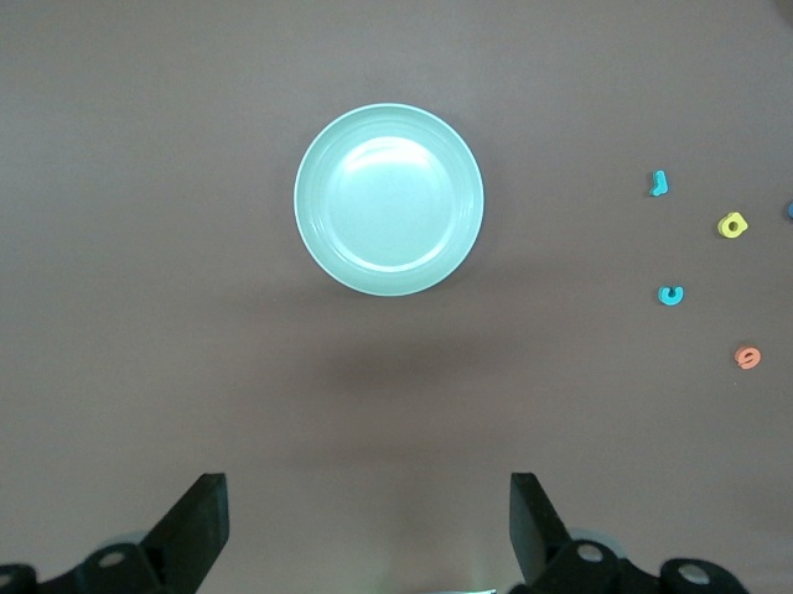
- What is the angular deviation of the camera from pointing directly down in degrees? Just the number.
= 13
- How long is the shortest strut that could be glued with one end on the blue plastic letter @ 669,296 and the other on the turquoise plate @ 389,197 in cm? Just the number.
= 22.4
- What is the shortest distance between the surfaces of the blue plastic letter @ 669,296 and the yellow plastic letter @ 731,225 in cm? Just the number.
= 7.0
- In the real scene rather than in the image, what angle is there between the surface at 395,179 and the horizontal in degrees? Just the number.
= 0
